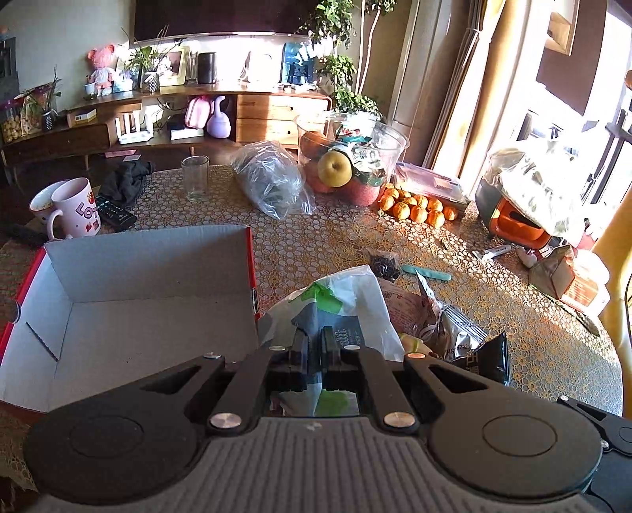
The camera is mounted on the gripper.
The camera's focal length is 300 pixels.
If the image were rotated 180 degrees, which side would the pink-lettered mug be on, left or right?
right

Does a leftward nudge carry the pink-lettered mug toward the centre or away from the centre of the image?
away from the centre

